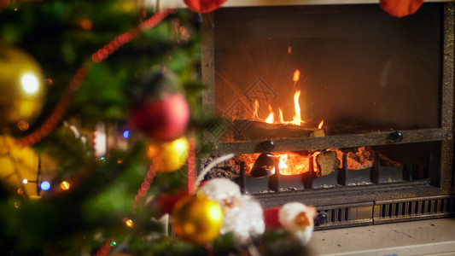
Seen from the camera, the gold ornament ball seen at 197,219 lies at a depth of 776 mm.
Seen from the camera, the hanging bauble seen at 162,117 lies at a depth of 737 mm.
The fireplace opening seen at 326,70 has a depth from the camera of 1217 mm.
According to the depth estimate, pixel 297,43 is 1195 mm from the camera.
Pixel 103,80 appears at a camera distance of 740 mm.
